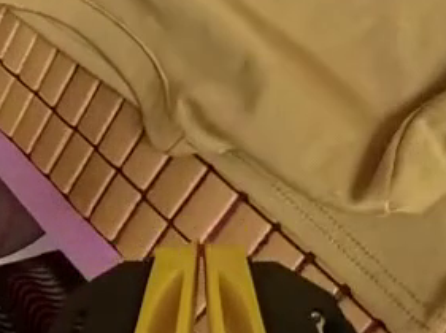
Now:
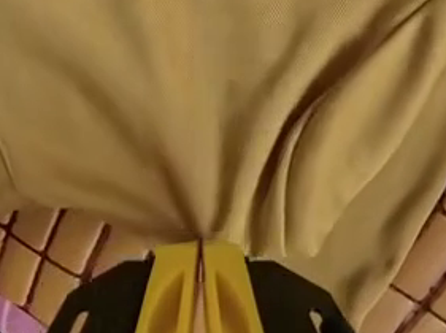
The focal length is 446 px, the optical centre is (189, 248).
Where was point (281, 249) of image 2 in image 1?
[385, 248]
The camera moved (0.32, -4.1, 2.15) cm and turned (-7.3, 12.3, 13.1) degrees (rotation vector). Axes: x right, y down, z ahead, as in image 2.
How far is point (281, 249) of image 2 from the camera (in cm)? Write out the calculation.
In image 1: (385, 248)
Lens distortion: too large to triangulate
Depth by eye ≈ 18.2 cm
